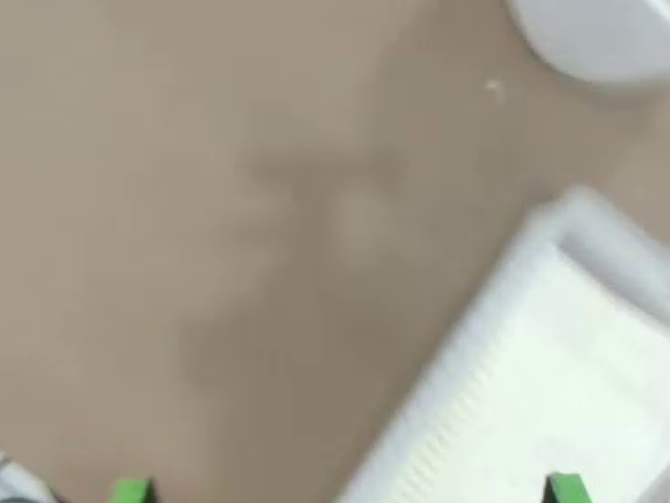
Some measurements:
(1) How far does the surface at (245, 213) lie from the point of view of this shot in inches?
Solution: 15
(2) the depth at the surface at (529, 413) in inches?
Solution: 15
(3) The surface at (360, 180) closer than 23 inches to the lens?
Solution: Yes
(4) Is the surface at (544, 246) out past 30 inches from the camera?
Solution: No
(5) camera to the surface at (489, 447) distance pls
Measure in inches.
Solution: 15
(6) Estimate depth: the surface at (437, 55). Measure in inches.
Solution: 14
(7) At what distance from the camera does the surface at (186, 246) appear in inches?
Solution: 15
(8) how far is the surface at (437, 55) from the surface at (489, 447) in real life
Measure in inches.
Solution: 9
